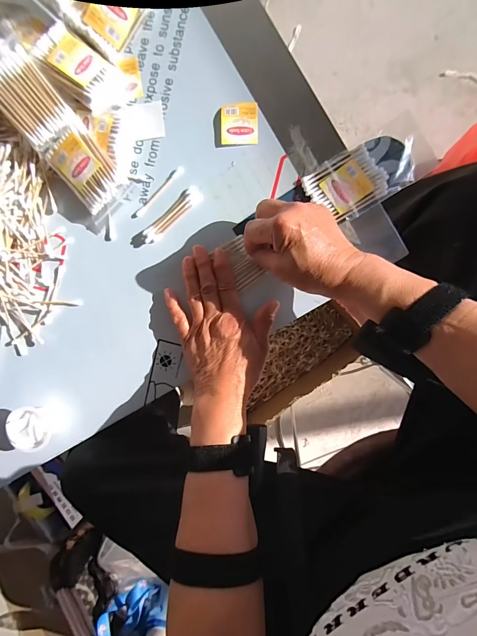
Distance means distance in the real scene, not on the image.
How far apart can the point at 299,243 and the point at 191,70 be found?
0.804ft

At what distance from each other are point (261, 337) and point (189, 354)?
3.18 inches

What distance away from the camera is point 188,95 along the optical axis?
355 mm

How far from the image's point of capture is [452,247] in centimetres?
32.7

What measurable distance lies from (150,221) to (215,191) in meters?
0.082

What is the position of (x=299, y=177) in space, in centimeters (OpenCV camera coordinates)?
(6.6, -15.3, 34.8)

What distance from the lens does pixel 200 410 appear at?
31.7 centimetres

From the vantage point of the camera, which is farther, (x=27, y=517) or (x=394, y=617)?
(x=27, y=517)

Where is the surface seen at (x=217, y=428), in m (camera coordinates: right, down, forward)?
(-0.020, 0.105, 0.304)

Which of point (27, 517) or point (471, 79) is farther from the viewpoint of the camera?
point (27, 517)

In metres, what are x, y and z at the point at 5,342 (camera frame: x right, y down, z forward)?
(-0.291, 0.030, 0.399)

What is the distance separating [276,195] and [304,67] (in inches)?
25.98

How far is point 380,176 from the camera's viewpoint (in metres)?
0.335

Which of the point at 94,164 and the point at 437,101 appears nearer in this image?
the point at 94,164

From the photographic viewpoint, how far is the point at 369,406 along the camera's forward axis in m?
0.791

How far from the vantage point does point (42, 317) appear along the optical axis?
38.8cm

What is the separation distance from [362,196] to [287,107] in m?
0.126

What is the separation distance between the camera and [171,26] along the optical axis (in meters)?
0.352

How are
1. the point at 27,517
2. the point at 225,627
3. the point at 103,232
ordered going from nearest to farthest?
the point at 225,627 → the point at 103,232 → the point at 27,517

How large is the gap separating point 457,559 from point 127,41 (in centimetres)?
52.5

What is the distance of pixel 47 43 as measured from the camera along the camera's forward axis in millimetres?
326

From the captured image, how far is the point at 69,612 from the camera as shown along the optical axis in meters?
0.744

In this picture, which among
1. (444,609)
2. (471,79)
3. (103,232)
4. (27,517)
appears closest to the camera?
(444,609)
